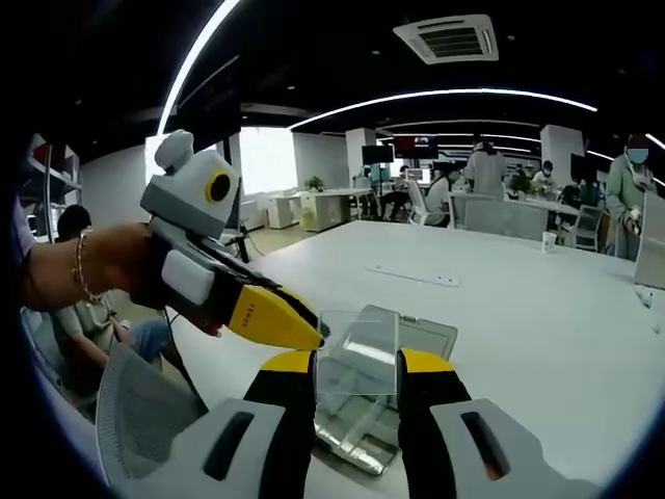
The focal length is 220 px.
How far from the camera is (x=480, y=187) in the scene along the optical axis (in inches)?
79.12

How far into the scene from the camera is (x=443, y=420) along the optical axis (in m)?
0.046

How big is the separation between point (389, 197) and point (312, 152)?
2.795 meters

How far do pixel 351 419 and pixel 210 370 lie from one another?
0.275 meters

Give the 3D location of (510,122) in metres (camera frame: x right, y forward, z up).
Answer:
(4.042, 3.616, 3.279)

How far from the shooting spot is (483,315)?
1.330ft

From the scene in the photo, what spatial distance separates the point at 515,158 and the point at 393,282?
663.5cm

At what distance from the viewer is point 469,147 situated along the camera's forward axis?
499.3 centimetres

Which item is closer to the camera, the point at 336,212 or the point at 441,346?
the point at 441,346

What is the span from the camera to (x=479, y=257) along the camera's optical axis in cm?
70.2

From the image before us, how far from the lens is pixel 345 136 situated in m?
6.438

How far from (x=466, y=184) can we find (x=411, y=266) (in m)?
1.968

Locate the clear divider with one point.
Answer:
(358, 348)

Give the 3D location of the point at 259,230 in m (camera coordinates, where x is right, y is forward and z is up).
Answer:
(-2.240, 5.131, 0.570)

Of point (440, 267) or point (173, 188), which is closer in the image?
point (173, 188)

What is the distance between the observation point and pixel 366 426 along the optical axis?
20.7cm

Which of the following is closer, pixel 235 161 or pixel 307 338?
pixel 307 338

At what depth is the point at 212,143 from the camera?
696mm
